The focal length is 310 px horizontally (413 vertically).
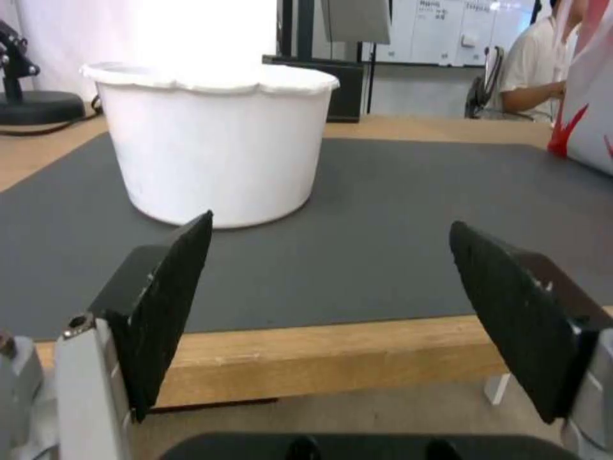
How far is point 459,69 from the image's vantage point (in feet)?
10.017

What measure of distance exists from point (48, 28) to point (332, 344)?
2.771 ft

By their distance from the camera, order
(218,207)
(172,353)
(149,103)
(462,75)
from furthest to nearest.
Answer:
(462,75), (218,207), (149,103), (172,353)

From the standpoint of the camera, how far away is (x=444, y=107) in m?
3.180

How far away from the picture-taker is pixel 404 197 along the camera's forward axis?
0.361 m

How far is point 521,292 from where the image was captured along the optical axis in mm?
90

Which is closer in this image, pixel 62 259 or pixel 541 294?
pixel 541 294

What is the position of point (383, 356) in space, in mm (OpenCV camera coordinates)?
(44, 55, 181)

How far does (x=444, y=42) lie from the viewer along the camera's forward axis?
2801 mm

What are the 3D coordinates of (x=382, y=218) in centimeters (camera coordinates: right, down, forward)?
(7.6, -0.9, 31.7)

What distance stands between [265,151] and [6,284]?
18.9cm

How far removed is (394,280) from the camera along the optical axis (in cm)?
23.5

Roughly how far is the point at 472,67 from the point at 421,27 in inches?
23.63

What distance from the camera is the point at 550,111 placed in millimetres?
1672

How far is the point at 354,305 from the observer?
0.683 feet

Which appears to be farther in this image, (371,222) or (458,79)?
(458,79)

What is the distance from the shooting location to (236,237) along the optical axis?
0.270 m

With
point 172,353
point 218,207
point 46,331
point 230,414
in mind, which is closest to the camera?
point 172,353

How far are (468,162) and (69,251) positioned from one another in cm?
51.8

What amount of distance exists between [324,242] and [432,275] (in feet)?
0.293

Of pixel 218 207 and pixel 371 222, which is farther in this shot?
pixel 371 222

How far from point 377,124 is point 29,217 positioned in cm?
60.8

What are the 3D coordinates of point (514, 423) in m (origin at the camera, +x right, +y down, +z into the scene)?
(0.747, 0.525, 1.113)
